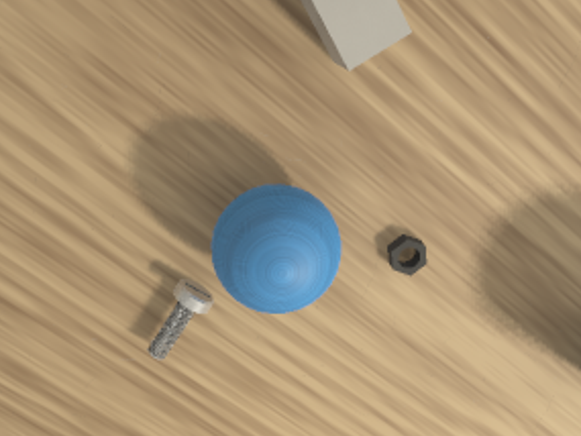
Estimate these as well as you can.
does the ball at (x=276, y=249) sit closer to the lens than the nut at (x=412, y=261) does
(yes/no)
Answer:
Yes
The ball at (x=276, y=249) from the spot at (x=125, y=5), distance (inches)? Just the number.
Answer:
5.6
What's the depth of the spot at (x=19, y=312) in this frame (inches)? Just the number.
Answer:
15.3
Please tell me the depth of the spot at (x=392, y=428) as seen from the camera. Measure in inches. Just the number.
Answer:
17.4
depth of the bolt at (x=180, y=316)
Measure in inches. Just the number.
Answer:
15.1
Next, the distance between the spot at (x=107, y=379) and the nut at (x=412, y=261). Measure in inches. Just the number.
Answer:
7.6
